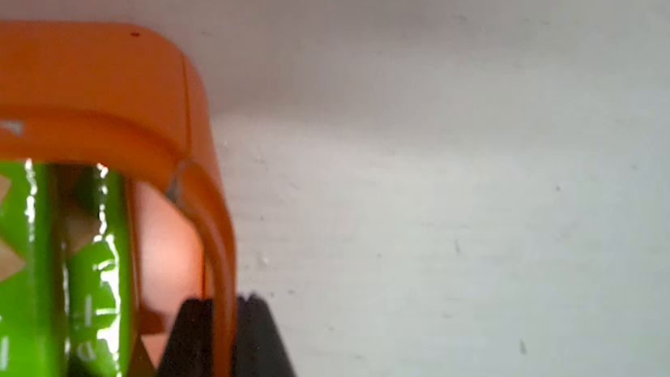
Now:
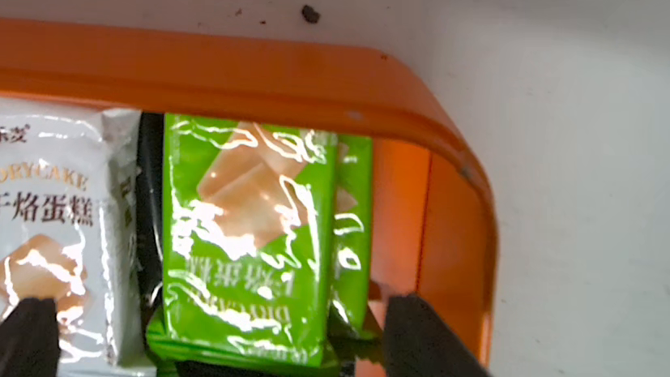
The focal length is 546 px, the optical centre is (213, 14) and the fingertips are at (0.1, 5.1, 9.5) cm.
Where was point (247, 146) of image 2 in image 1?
out of view
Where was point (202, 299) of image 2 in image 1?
out of view
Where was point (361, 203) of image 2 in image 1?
[112, 225]
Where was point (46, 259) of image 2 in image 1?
out of view
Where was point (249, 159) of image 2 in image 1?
out of view
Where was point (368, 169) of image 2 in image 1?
[118, 181]
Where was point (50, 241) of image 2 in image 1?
out of view
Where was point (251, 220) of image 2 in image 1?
out of view
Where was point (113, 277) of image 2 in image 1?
out of view
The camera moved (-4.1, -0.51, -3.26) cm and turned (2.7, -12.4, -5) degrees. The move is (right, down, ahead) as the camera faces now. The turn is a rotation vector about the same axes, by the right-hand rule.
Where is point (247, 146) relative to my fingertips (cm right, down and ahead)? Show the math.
Match in image 1: out of view, so can't triangulate
Depth ≈ 13.3 cm
Right of the camera ≈ 0.8 cm
Down from the camera ≈ 3.0 cm
From the fingertips = (right, down, depth) - fingertips = (0.8, 3.0, 13.3) - (0.1, 5.1, 9.5) = (0.7, -2.1, 3.8) cm
Between the fingers? no
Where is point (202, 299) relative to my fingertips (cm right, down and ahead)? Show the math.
Match in image 1: out of view, so can't triangulate
Depth ≈ 14.1 cm
Right of the camera ≈ -0.3 cm
Down from the camera ≈ 6.9 cm
From the fingertips = (right, down, depth) - fingertips = (-0.3, 6.9, 14.1) - (0.1, 5.1, 9.5) = (-0.4, 1.8, 4.6) cm
Between the fingers? no
